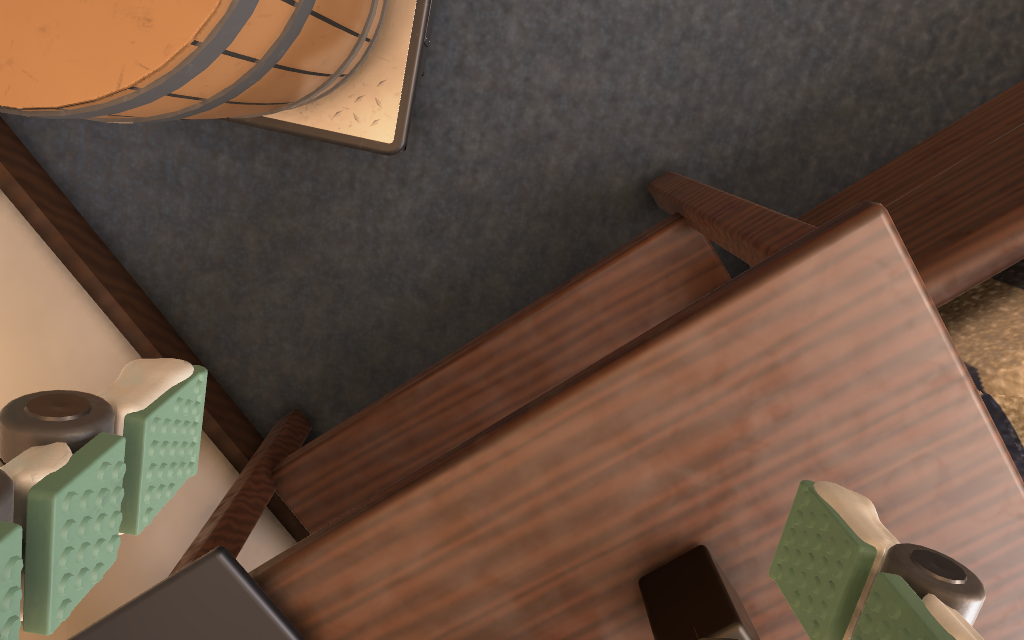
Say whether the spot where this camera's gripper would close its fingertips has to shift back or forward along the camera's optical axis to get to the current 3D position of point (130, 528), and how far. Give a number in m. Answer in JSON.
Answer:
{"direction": "back", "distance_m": 0.025}

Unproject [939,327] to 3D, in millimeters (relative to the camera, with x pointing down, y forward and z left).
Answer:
(6, 606, -349)

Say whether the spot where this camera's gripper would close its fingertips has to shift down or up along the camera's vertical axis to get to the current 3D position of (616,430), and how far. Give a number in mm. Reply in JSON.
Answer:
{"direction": "down", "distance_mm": 63}

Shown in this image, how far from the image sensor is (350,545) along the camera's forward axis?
65.3 cm

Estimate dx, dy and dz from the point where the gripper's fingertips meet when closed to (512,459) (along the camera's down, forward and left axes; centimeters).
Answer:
(8.9, 48.6, -0.2)

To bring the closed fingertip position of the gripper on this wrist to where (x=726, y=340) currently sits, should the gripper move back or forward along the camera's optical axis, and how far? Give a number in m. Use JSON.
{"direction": "forward", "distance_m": 0.459}

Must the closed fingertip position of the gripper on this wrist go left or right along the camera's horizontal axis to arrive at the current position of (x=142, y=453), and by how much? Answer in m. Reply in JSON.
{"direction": "left", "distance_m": 0.057}

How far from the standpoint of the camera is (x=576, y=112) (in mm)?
1248

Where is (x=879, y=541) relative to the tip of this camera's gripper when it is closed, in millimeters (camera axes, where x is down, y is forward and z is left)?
(8, -20, -65)

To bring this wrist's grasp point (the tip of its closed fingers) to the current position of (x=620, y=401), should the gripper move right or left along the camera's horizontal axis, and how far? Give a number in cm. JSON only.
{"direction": "right", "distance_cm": 9.3}

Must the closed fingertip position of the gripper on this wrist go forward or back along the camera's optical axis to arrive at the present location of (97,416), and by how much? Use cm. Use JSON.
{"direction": "back", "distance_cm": 3.5}

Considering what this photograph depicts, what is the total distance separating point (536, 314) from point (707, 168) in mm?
428

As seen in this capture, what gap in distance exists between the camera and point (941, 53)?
1231 millimetres

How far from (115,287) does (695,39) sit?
105.3 cm

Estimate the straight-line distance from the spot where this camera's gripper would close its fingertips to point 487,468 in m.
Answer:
0.498

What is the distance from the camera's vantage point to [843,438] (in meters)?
0.632

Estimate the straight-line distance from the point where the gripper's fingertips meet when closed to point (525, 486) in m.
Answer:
0.506

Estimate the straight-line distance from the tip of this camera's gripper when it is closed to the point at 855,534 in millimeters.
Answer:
65

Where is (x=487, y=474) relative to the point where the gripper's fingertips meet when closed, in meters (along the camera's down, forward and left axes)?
(0.102, 0.489, 0.019)

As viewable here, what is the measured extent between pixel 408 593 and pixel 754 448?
331mm
